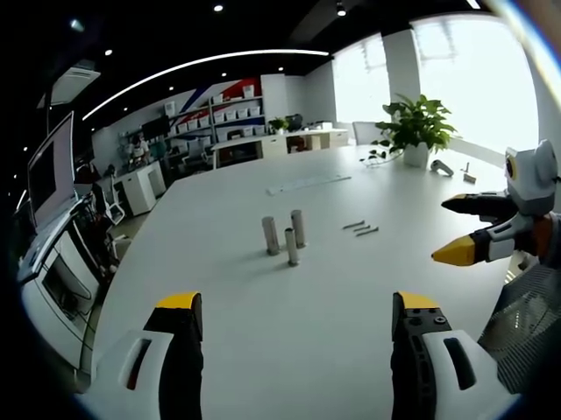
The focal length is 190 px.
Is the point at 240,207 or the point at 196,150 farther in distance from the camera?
the point at 196,150

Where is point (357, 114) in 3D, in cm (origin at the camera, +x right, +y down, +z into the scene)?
(135.4, -209.2, 332.6)

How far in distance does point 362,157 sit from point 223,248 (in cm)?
85.7

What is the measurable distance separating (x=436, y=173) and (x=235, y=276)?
0.873 meters

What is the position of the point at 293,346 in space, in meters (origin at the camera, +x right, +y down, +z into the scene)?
(0.001, 0.145, 0.165)

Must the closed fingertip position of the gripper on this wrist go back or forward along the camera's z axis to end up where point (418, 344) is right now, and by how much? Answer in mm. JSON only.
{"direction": "back", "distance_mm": 68}

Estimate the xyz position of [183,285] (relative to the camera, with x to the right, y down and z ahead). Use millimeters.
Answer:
(-179, 118, 251)

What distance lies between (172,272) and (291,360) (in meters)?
0.259

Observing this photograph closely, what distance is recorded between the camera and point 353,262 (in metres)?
0.272

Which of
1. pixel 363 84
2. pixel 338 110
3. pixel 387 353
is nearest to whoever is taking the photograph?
pixel 387 353

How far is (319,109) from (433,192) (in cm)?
501.5

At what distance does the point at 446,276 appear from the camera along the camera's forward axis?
0.664 feet

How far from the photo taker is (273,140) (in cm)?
278.3

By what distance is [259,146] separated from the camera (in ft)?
9.630

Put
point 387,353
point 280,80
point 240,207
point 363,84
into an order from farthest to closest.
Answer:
point 280,80 → point 363,84 → point 240,207 → point 387,353

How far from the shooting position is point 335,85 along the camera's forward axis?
11.860 ft

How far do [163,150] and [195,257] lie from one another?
4.010 meters

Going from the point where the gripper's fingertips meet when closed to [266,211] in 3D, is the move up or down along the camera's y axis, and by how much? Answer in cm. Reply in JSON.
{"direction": "up", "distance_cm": 6.5}

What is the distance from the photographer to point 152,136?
8.738ft

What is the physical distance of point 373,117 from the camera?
9.635 feet

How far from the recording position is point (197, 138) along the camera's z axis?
424.9cm

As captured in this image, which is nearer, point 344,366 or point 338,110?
point 344,366

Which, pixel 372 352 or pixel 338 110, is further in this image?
pixel 338 110

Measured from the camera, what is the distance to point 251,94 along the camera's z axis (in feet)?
14.178

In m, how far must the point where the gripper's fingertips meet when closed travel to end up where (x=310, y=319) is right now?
0.107

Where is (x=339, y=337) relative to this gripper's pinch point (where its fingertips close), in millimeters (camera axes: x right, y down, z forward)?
(49, 79, 53)

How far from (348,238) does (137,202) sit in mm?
3421
